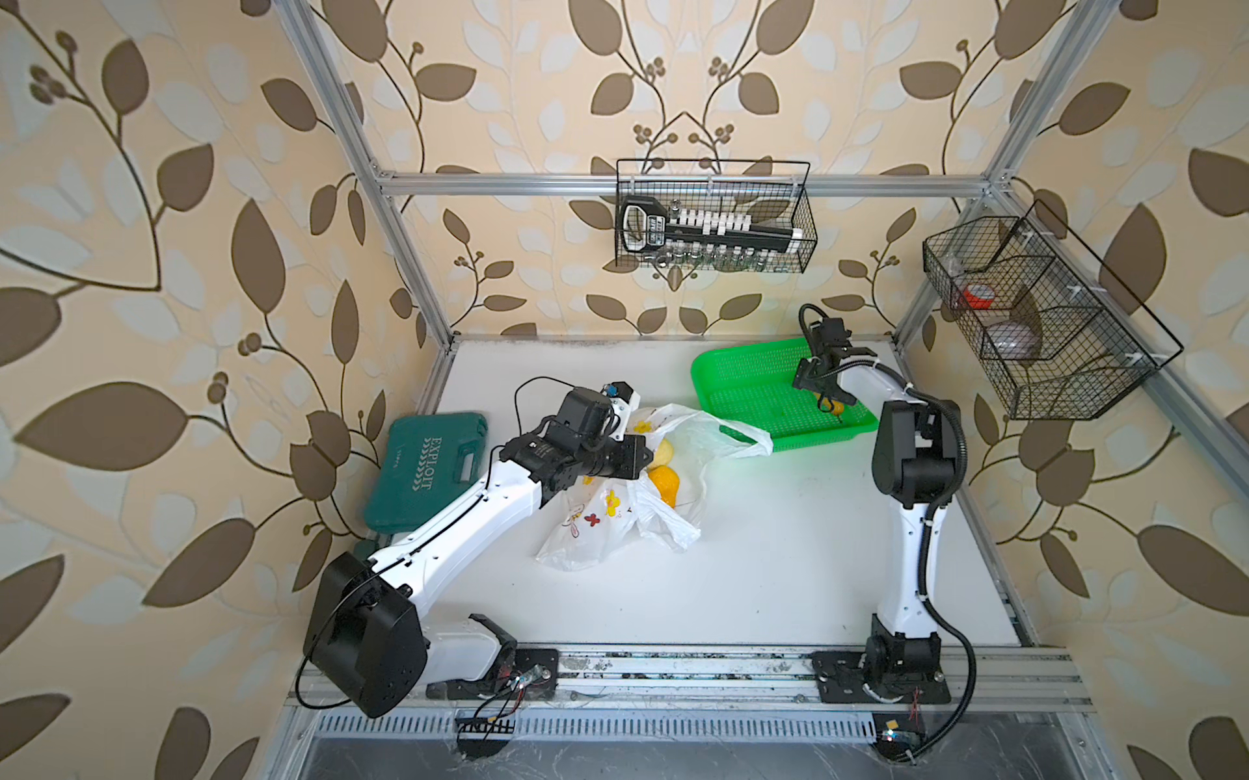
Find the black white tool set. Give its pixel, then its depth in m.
(648, 224), 0.856 m
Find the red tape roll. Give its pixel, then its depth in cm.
(979, 296), 82.8 cm
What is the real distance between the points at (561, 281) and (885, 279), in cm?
76.4
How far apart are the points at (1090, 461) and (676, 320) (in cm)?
83.8
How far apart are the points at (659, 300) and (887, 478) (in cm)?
70.7
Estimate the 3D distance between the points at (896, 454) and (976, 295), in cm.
40.6
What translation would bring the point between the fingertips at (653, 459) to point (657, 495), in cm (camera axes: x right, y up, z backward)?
0.5, -4.6, 6.0
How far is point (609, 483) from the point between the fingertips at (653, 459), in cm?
8.3
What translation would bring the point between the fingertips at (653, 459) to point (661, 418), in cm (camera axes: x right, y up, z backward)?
1.5, 6.6, -6.4
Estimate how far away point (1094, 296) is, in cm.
70.2
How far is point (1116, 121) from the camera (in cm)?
71.0
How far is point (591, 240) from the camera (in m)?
1.04
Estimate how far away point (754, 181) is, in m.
0.92
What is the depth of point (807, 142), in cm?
89.2
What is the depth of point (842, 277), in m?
1.13
